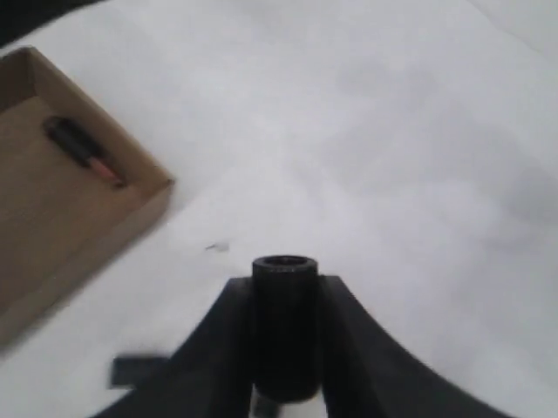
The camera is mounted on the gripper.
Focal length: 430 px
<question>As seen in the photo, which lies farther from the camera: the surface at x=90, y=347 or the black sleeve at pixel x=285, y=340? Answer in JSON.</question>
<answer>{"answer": "surface at x=90, y=347"}</answer>
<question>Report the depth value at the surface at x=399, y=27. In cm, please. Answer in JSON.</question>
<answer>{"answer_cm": 40.5}</answer>
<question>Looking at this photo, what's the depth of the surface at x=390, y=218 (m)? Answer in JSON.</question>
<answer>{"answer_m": 0.344}</answer>
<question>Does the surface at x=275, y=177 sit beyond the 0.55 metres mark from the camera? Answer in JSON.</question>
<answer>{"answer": false}</answer>
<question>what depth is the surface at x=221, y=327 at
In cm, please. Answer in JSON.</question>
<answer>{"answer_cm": 8.9}</answer>
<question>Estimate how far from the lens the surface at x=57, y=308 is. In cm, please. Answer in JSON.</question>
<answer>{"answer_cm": 26.8}</answer>
